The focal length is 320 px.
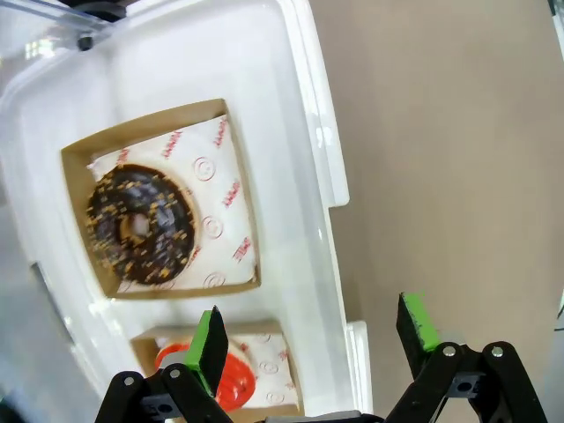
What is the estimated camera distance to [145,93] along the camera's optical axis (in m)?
0.212

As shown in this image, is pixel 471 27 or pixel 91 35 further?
pixel 471 27

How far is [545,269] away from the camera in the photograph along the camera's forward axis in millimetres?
247

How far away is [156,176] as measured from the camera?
0.700ft

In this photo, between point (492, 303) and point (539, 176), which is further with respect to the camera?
point (492, 303)

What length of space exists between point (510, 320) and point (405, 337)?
9.54 inches

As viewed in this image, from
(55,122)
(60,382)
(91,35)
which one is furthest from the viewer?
(60,382)

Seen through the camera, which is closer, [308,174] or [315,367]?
[308,174]

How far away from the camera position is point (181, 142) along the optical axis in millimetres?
222

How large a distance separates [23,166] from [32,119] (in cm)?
4.6

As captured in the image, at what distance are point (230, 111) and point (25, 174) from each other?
213 mm

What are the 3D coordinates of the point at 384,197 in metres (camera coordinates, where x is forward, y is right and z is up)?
(0.236, 0.079, 0.014)

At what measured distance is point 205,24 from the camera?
0.195m

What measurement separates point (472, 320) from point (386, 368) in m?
0.099

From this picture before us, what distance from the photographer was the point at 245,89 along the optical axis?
0.210 meters

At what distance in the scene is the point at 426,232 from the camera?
0.242m

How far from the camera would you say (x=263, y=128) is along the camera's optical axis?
217 millimetres

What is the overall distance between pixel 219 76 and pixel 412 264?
0.692 ft

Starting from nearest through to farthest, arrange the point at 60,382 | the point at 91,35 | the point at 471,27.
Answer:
the point at 91,35 → the point at 471,27 → the point at 60,382

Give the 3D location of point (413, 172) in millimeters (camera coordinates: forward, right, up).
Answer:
(229, 101, 34)

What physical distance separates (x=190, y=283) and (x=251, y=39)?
187 millimetres

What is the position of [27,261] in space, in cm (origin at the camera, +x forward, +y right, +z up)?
(24.8, -25.5, -4.5)

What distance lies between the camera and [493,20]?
18.9 centimetres
